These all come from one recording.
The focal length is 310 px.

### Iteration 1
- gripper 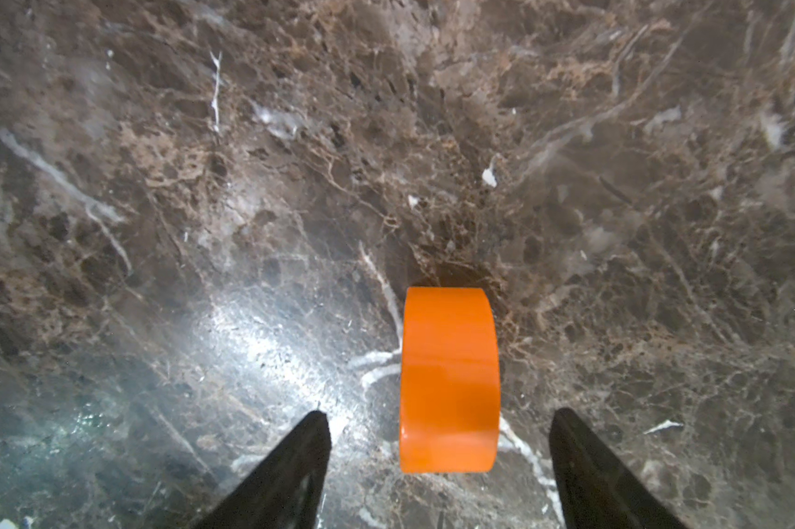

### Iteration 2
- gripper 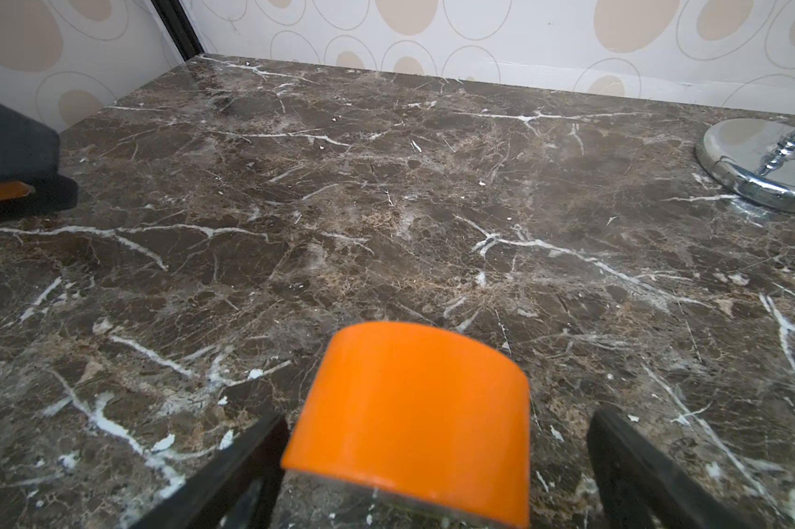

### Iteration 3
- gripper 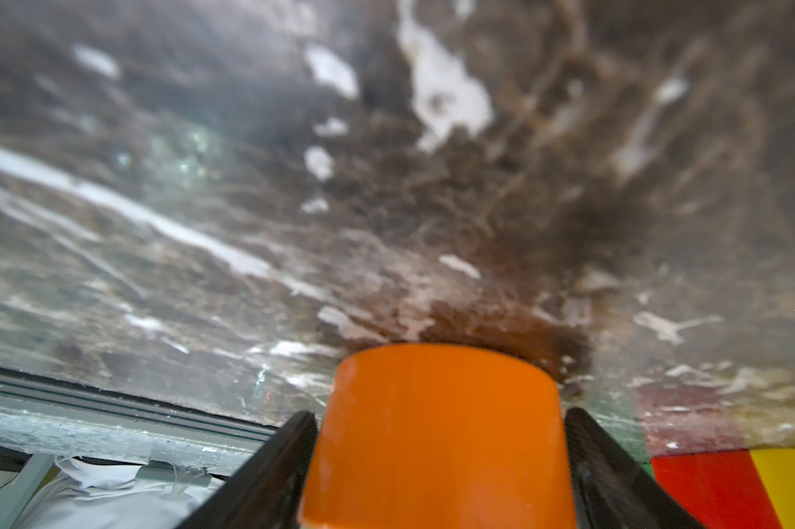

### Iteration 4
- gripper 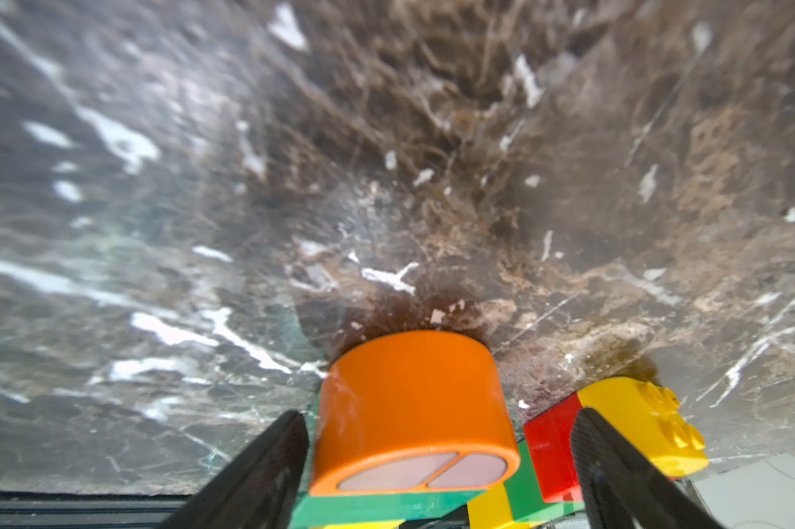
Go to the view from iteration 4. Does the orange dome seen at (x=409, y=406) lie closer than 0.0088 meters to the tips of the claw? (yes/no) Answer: no
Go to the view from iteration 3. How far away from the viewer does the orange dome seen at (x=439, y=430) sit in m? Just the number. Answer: 0.061
